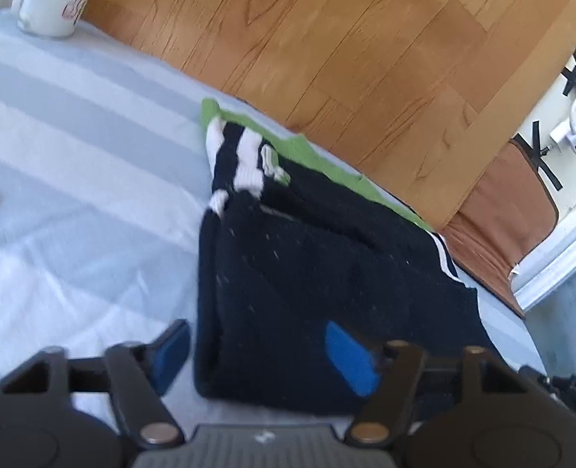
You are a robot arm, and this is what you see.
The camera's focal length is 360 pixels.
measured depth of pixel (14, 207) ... 16.1 centimetres
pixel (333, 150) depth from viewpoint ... 56.3 centimetres
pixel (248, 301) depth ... 19.7 centimetres
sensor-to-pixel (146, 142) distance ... 28.0 centimetres
